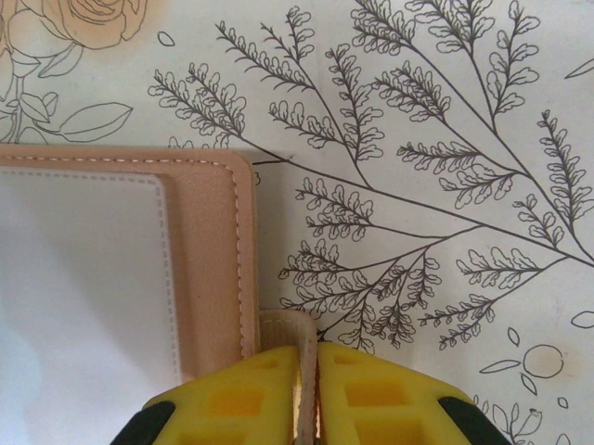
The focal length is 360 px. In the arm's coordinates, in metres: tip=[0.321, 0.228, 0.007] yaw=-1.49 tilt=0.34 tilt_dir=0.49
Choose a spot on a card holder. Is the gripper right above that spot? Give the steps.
Card holder: at (128, 301)
Going straight down, the gripper lands at: (304, 360)
Gap right in the image ~ -0.040 m
Gap up in the image ~ 0.018 m
Image right, in the arm's axes = (cos(yaw), sin(yaw)) = (cos(-1.49), sin(-1.49)) = (0.081, -0.997)
Image up, in the arm's axes = (-sin(yaw), cos(yaw)) = (0.997, 0.081)
Move = gap right * image right + gap up * image up = -0.040 * (0.081, -0.997) + 0.018 * (0.997, 0.081) = (0.015, 0.041) m
New position = tip + move = (0.321, 0.228) + (0.015, 0.041) = (0.336, 0.269) m
Distance to move = sqrt(0.015**2 + 0.041**2) = 0.044 m
Lined up (within 0.02 m)? 0.044 >= 0.02, so no
